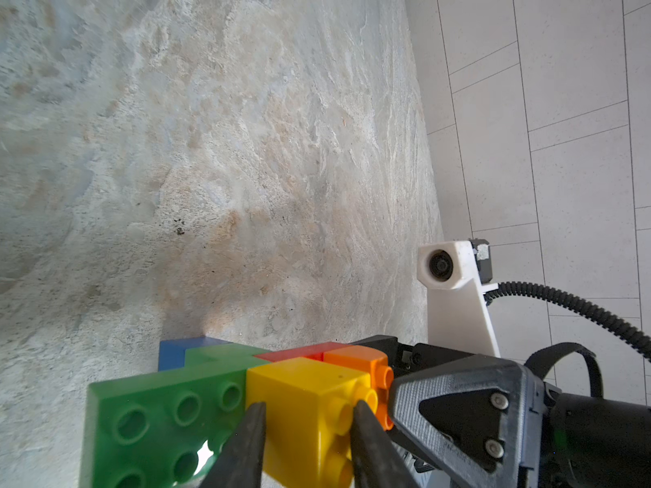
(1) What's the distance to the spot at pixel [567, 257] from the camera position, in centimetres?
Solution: 58.8 centimetres.
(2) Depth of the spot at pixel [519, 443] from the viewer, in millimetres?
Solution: 133 millimetres.
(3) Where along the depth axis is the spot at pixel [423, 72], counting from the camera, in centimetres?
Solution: 65.6 centimetres.
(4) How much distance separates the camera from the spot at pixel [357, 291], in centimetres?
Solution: 34.3 centimetres.
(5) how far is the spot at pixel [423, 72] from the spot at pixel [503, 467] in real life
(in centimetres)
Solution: 71.5 centimetres.
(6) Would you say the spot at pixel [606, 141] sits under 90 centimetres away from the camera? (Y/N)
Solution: Y.
